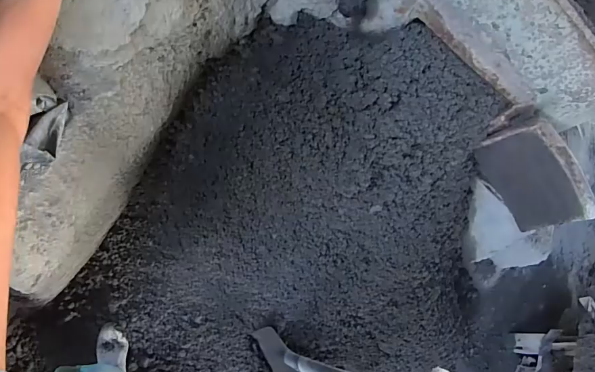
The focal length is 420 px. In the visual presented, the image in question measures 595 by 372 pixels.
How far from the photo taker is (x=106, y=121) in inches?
28.68

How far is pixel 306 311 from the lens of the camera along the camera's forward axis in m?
1.136

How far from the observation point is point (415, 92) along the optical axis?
0.859 metres

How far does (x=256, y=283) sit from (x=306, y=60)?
1.891 feet

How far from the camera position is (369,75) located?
2.832 ft

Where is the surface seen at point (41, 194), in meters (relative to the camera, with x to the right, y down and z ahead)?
(-0.449, 0.023, 0.638)

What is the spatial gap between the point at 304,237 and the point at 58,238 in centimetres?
55.4

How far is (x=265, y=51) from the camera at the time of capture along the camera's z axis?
3.273ft

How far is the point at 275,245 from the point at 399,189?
1.068ft

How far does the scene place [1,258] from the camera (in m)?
0.178

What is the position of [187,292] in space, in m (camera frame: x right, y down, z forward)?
(-0.301, 0.307, 1.130)

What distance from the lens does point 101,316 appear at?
1133 millimetres

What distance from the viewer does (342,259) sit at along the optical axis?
3.393ft

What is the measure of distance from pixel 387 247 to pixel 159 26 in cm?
74.1

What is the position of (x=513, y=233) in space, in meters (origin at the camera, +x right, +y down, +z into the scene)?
(0.785, 0.184, 1.345)

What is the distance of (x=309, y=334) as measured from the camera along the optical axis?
1190 mm
